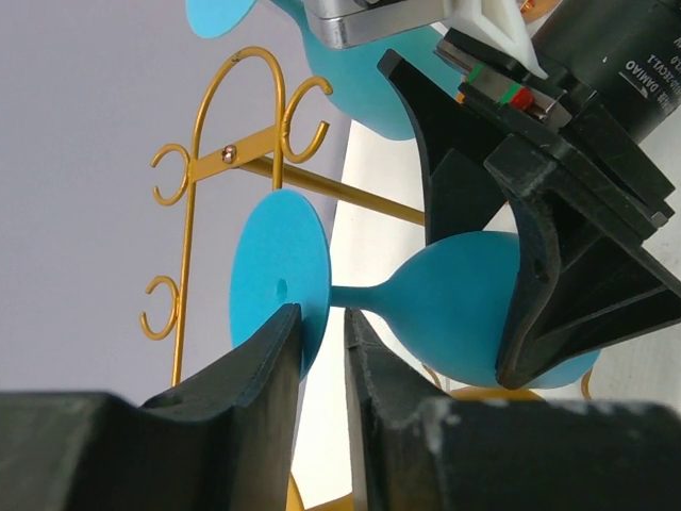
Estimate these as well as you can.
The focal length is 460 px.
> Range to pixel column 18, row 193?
That's 37.6 centimetres.
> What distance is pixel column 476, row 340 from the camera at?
I'd estimate 19.7 centimetres.
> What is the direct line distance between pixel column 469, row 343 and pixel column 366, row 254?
Straight line: 39.4 centimetres.
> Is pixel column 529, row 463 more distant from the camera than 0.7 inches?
Yes
